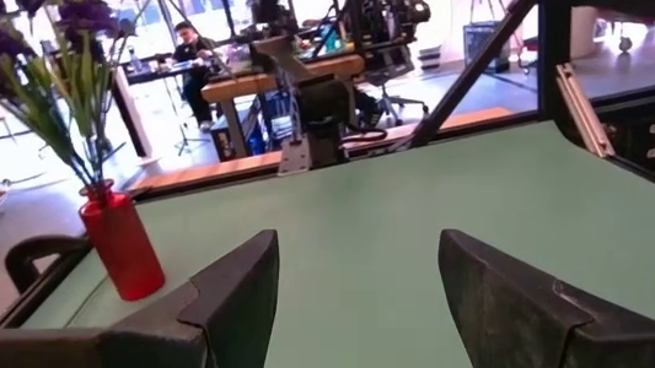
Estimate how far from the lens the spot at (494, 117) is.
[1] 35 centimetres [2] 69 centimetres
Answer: [2]
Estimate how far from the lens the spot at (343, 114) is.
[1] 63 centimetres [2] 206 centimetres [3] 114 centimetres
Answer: [1]
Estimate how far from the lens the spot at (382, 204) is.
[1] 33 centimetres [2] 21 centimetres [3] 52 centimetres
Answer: [3]
